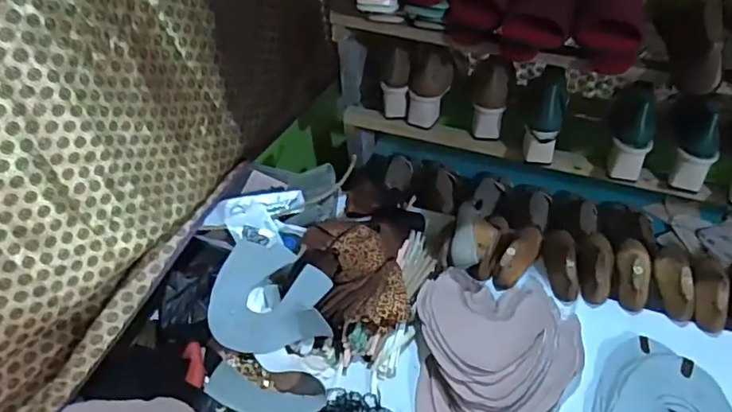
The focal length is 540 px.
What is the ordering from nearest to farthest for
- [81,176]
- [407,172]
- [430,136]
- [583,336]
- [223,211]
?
1. [81,176]
2. [583,336]
3. [223,211]
4. [430,136]
5. [407,172]

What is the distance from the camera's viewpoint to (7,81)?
1.930ft

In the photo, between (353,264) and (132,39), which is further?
(353,264)

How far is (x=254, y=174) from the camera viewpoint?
1.00m

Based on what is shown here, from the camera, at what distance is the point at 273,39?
106.9cm

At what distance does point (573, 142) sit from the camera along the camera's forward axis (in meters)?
1.23

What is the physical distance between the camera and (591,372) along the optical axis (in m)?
0.74

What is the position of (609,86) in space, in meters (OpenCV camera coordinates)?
(0.509, -0.251, 1.136)

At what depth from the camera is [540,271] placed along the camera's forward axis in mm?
883

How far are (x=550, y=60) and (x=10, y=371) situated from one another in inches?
33.92

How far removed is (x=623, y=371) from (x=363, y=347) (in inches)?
14.08

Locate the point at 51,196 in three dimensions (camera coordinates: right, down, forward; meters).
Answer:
(-0.388, -0.012, 0.668)

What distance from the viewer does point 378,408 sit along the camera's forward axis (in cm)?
73.6

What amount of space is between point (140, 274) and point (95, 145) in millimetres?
223

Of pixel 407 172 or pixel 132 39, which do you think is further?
pixel 407 172

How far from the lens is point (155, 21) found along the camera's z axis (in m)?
0.76

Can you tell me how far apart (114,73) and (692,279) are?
2.818 feet

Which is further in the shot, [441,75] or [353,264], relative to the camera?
[441,75]

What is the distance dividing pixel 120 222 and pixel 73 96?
189 mm

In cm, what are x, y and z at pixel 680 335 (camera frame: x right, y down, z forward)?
(45.5, 18.7, 78.3)

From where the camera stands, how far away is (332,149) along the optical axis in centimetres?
154.6

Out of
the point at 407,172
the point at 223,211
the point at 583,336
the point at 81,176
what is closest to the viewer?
the point at 81,176

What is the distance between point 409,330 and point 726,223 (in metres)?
0.76
